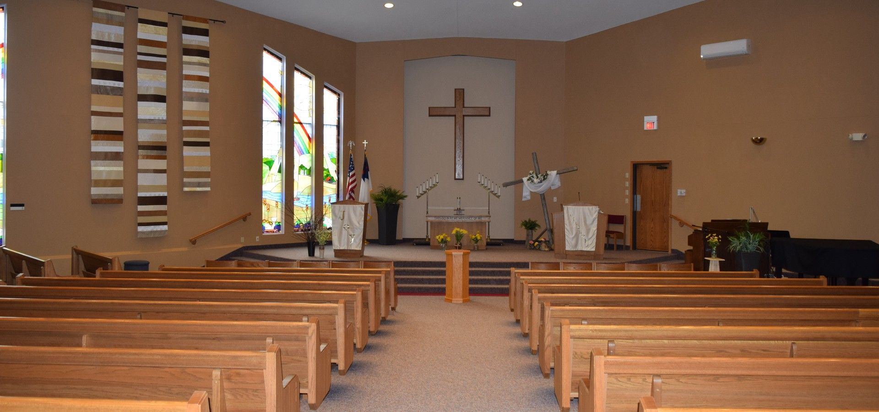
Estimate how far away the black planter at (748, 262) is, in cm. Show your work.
Edges: (734, 261), (761, 261)
Physical span ≈ 29.7 cm
Span in the image = 761 - 734 = 27 px
Focal length ≈ 650 px
Distance from the camera = focal length × physical span / span in the image = 650 × 29.7 / 27 = 715.0 cm
